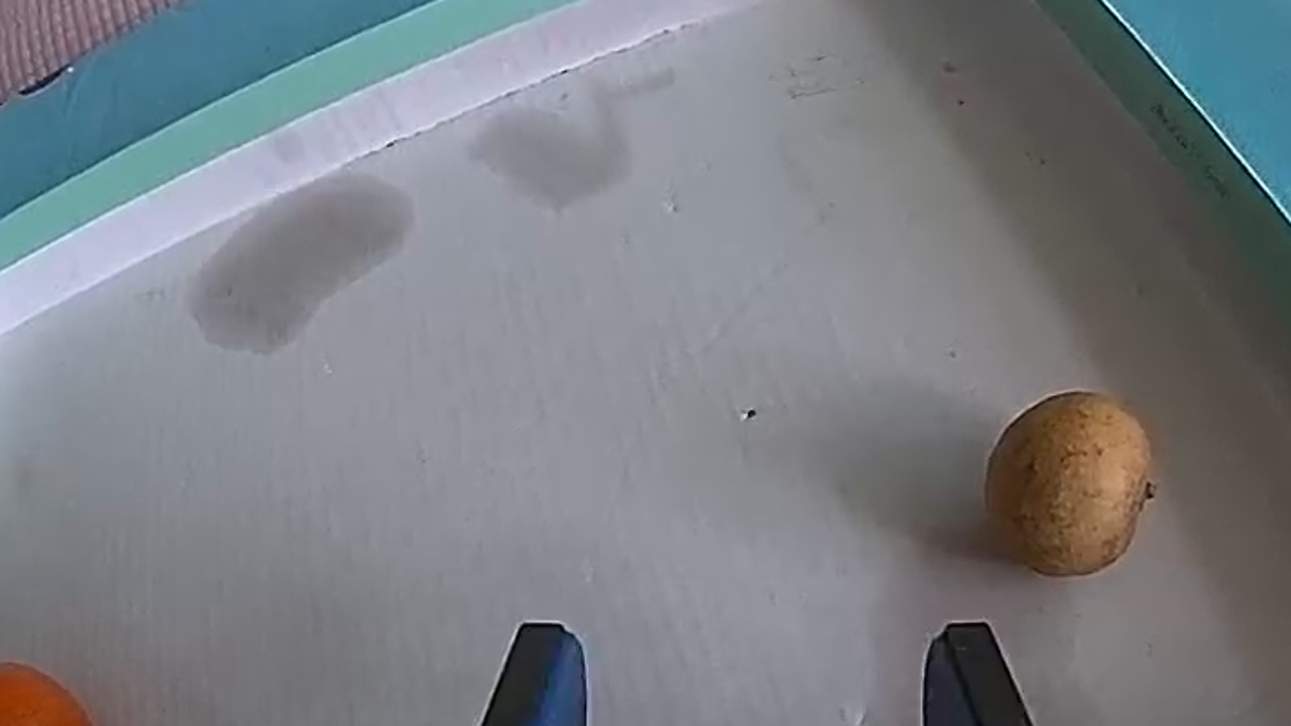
To put the small brown round fruit seen at (1066, 485) at the white tray seen at (632, 296), which way in the frame must it move? Answer with up or down. -> up
In terms of the image's left and right, which way does the white tray seen at (632, 296) go to reach the small brown round fruit seen at (1066, 485)? -> right
Judging by depth from the camera, is the white tray seen at (632, 296) closer or farther than the small brown round fruit seen at (1066, 485)? -> farther
With the gripper fingers opening to 4 centimetres, is the small brown round fruit seen at (1066, 485) too wide to fit between them? Return a boolean. -> False
